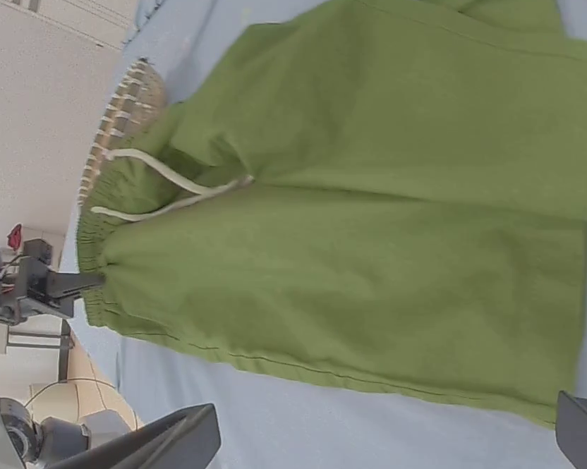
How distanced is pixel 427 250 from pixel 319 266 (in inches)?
2.85

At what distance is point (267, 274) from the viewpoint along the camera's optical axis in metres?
0.268

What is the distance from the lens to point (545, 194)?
0.430ft

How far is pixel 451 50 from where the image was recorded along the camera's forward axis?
19.1 cm

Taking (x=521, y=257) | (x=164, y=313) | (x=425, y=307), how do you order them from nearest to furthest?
(x=521, y=257) < (x=425, y=307) < (x=164, y=313)

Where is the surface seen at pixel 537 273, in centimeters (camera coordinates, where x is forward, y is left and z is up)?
(14.1, -11.0, -1.9)

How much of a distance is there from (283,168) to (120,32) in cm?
238.2

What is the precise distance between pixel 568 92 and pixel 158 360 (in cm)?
46.7

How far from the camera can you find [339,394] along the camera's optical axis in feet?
0.718

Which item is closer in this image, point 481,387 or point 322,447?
point 481,387

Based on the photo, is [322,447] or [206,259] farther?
[206,259]

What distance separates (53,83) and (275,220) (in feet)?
9.675

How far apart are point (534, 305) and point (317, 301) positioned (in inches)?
5.38

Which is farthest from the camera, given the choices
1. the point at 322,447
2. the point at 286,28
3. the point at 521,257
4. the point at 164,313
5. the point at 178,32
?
the point at 178,32

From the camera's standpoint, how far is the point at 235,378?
30.4cm

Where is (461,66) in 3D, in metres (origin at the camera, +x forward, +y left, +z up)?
(0.184, -0.094, 0.099)

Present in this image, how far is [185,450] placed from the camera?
79 mm

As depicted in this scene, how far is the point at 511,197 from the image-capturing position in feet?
0.470

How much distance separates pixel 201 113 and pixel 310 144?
0.331 feet

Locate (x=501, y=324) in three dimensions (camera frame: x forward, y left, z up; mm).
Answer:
(150, -95, -43)

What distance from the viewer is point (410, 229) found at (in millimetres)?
194

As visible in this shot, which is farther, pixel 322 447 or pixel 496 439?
pixel 322 447

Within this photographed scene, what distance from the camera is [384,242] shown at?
0.202 metres
